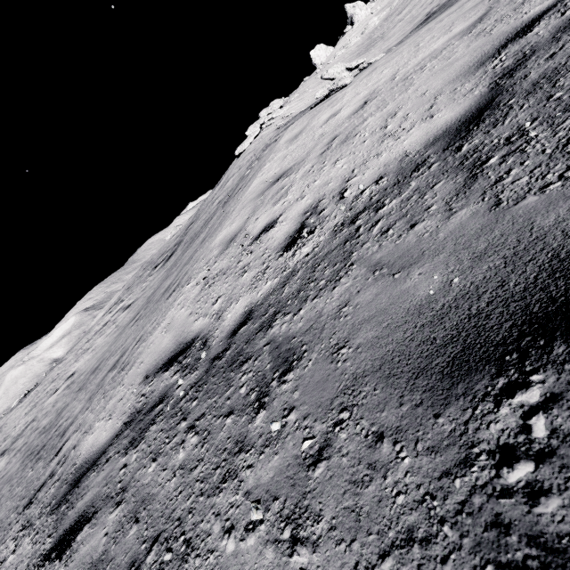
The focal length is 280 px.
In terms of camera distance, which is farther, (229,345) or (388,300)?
(229,345)

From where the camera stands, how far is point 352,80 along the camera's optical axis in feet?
30.0

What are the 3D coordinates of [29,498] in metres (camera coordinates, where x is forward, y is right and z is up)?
(4.71, -4.22, -3.53)

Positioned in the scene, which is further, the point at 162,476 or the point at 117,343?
the point at 117,343

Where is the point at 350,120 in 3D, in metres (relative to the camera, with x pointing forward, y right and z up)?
(5.71, 1.31, 3.29)

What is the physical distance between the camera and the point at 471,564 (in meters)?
0.67

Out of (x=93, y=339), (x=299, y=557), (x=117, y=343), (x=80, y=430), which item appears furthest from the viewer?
(x=93, y=339)

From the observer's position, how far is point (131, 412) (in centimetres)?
375

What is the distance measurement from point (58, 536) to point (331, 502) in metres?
3.11

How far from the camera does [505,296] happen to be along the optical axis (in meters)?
1.11

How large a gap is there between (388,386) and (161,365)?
12.0 feet

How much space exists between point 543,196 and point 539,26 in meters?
3.30

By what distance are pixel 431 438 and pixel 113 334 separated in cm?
1663

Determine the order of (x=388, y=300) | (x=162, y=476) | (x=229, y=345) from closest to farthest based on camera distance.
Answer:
(x=388, y=300), (x=162, y=476), (x=229, y=345)

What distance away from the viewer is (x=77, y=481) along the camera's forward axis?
340 cm

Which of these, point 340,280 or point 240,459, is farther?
point 340,280

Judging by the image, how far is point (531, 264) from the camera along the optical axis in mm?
1129

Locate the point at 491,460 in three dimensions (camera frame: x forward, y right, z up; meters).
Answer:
(0.78, 0.57, -0.48)

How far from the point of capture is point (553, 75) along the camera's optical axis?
7.09 feet

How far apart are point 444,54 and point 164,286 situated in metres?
9.41

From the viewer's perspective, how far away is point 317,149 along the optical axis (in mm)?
5703

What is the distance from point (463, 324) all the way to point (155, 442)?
2659mm

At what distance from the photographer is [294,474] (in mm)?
1219
